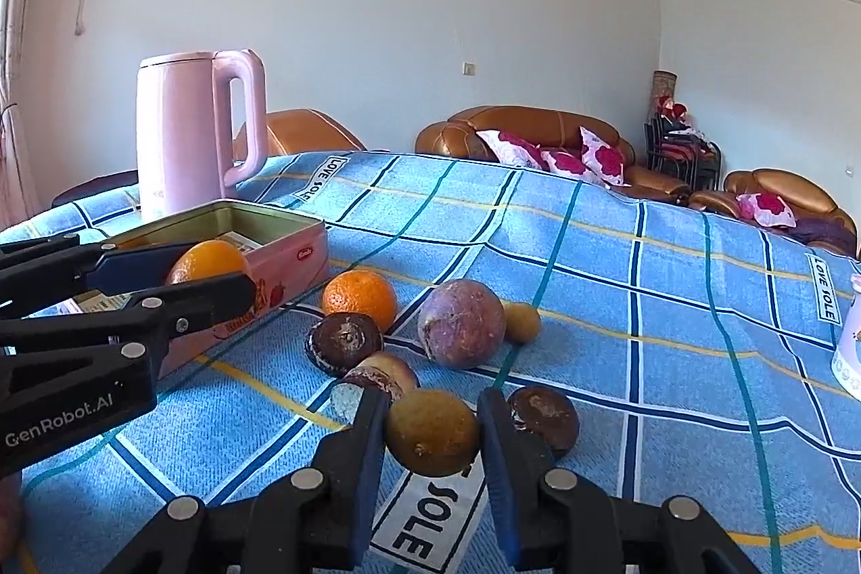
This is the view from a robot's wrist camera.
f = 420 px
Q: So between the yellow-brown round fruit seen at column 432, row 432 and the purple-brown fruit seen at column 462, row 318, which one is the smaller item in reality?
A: yellow-brown round fruit
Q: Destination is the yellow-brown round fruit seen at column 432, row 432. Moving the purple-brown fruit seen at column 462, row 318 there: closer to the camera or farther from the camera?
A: closer
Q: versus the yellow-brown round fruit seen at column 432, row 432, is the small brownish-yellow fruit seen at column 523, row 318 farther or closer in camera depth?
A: farther
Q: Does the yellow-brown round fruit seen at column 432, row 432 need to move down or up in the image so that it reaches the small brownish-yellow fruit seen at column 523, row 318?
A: up
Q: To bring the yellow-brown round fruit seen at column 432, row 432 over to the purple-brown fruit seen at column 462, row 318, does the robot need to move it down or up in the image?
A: up
